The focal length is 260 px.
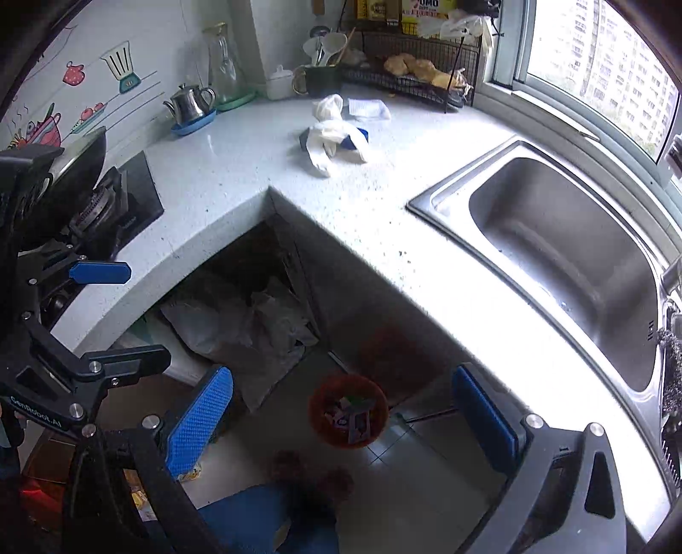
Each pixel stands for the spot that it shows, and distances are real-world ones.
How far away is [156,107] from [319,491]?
1.271m

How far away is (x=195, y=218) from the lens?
27.8cm

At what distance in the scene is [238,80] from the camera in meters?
0.457

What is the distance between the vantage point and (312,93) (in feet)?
1.538

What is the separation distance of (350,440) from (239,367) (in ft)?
1.312

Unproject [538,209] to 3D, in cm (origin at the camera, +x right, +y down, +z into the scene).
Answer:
(40.8, -16.5, 40.8)

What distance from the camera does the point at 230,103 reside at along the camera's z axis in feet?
1.609

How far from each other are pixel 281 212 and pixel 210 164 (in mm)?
187

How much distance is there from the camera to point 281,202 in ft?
0.950

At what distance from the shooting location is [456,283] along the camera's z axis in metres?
0.198

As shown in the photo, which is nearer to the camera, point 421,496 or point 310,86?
point 310,86

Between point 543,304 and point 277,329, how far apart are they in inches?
26.50

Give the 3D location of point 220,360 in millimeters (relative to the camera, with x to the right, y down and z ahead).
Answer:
(-330, 192, 618)

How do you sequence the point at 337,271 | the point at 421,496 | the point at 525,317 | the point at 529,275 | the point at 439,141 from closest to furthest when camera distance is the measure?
1. the point at 525,317
2. the point at 337,271
3. the point at 439,141
4. the point at 529,275
5. the point at 421,496

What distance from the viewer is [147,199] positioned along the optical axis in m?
0.306

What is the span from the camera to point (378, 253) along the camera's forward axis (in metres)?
0.220

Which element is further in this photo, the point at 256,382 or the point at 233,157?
the point at 256,382

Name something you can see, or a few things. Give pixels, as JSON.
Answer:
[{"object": "steel sink", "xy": [567, 264]}]
